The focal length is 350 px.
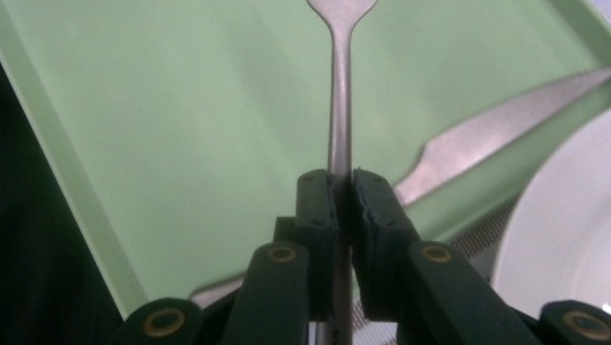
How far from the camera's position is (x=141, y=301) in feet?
0.575

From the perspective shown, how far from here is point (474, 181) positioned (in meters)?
0.170

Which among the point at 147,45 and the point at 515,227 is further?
the point at 147,45

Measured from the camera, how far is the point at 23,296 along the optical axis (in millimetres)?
185

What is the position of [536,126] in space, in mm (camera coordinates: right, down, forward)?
(115, -23, 171)

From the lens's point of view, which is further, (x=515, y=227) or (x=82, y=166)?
(x=82, y=166)

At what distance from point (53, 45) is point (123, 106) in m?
0.059

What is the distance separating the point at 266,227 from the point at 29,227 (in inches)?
5.24

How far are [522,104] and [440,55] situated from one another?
0.047 metres

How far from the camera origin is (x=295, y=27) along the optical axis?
0.189m

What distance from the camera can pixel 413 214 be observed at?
16.8 cm

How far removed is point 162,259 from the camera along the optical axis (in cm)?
17.9

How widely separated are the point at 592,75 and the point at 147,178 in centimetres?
23.3

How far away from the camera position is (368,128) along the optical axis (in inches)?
7.03

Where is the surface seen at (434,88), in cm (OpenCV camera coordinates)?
(6.6, -4.3, 17.8)

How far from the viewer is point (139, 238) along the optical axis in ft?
0.595

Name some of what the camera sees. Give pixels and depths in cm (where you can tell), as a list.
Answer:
- knife (512, 118): 17.1 cm
- white plate (584, 222): 13.8 cm
- silver fork (338, 79)
- green tray (168, 103): 19.0 cm

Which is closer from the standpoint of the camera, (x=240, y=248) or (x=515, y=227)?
(x=515, y=227)
